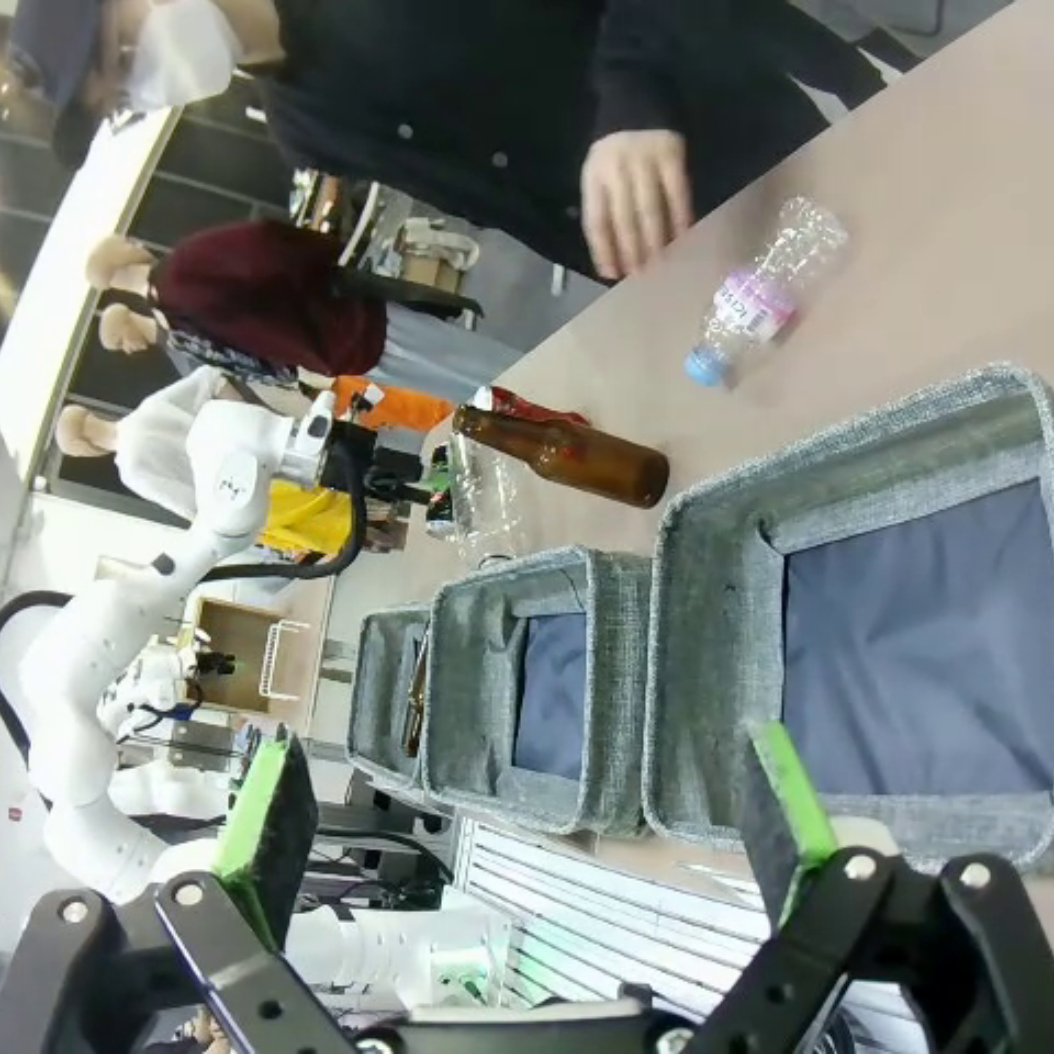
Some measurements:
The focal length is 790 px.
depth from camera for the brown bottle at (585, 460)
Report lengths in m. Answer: 0.665 m.
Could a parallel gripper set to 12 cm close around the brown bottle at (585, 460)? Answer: Yes.
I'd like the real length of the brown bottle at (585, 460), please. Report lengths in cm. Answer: 19.4 cm.
